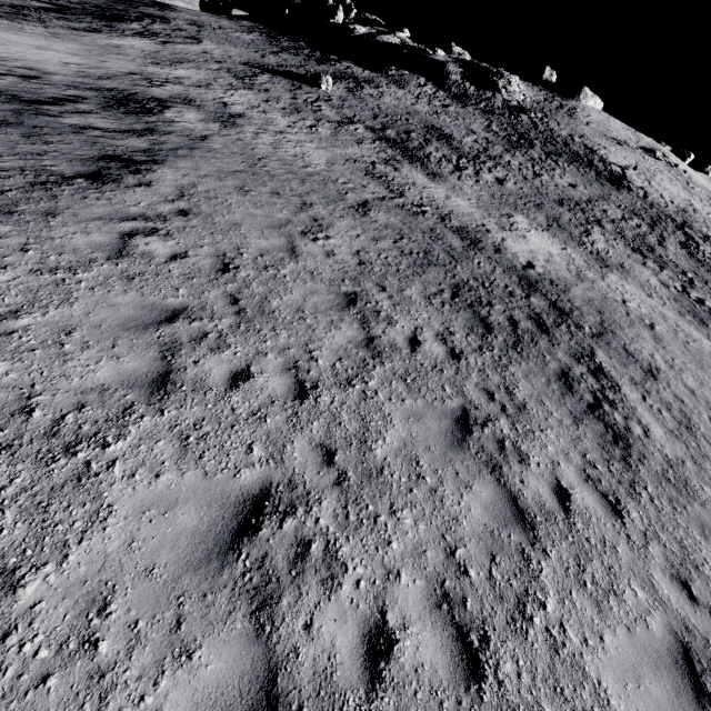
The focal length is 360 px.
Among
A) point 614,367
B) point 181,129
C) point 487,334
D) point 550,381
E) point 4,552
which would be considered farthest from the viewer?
point 181,129

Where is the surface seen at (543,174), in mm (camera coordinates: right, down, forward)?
(15080, -14457, 28469)

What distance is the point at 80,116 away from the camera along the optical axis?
1330 centimetres

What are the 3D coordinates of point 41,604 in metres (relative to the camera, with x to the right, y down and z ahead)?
(-2.77, 2.20, 3.14)

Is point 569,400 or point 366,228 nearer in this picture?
point 569,400

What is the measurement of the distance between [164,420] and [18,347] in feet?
7.93

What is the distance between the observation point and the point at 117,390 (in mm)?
5031

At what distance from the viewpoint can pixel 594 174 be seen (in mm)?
32594

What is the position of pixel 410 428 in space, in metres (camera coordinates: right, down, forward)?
(0.96, 1.27, 6.20)

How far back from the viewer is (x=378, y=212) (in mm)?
14469

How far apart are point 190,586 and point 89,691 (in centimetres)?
94

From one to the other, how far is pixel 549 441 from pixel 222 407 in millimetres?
6183

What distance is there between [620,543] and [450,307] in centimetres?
656

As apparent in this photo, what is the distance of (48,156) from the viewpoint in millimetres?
10008

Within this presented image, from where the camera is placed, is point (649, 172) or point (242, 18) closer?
point (649, 172)

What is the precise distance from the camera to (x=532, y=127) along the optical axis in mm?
39969

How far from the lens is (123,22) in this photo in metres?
32.3

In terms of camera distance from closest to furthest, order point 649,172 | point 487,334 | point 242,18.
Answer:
1. point 487,334
2. point 649,172
3. point 242,18

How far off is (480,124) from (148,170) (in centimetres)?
3573

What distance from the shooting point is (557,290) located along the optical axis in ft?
45.0

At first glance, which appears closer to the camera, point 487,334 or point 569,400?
point 569,400

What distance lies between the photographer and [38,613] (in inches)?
122

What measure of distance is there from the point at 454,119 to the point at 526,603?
41.3m
